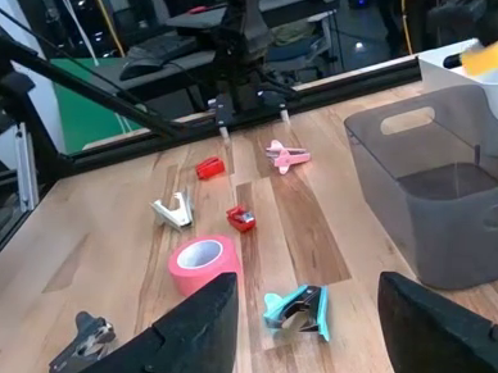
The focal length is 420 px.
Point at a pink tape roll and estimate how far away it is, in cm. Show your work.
Position in the image: (206, 259)
Edges: (171, 275), (235, 250)
Size in the image = √((235 − 171)² + (275 − 250)²) = 69 px
Physical size ≈ 6.0 cm
Distance from the camera = focal length × physical size ÷ size in the image = 420 × 6.0 ÷ 69 = 36.5 cm
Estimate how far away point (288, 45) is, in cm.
284.0
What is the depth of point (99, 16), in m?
3.043
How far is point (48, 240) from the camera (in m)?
0.534
